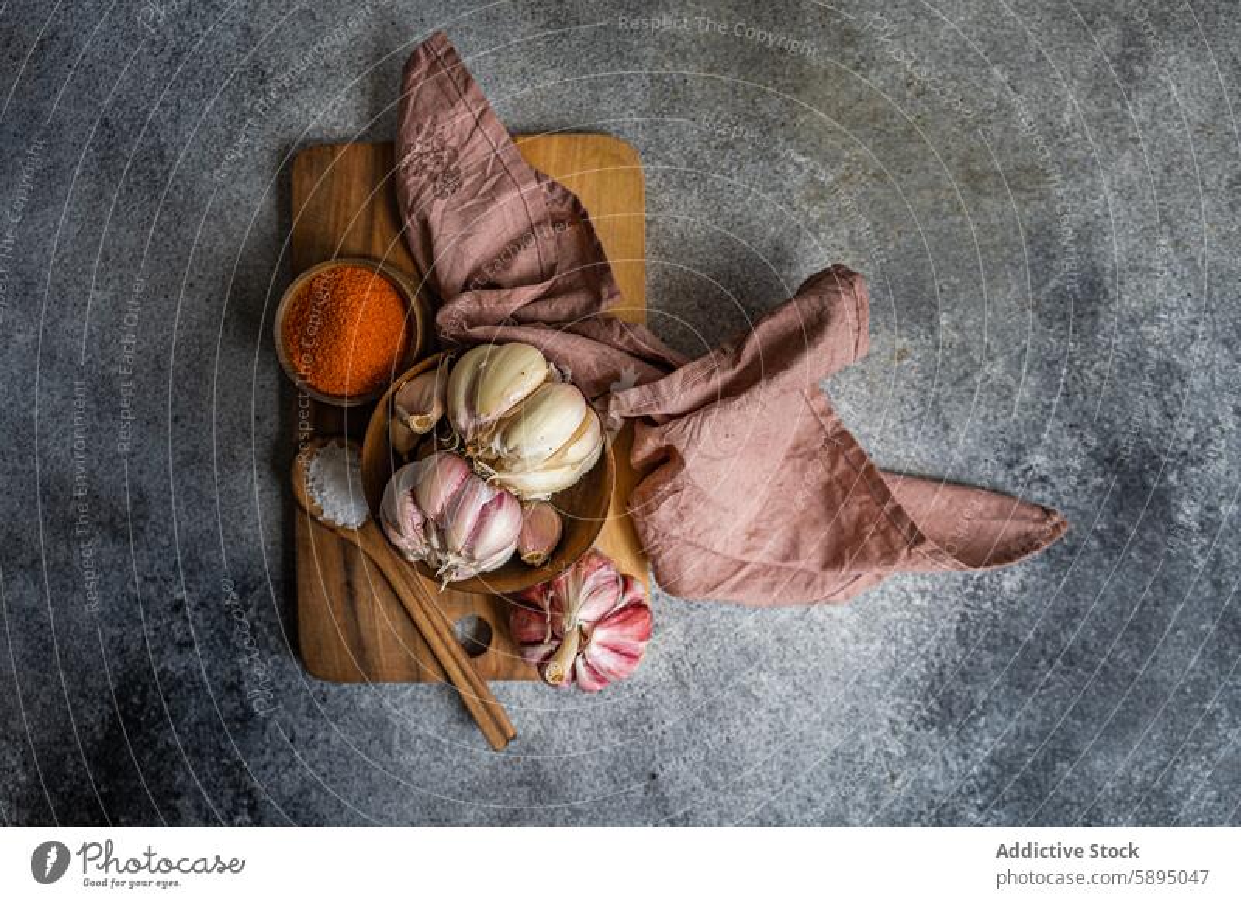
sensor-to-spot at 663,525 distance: 50 centimeters.
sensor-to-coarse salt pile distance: 51 centimeters.
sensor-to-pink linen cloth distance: 48 centimeters.
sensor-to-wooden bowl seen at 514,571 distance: 47 centimeters.
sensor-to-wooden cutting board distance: 51 centimeters.
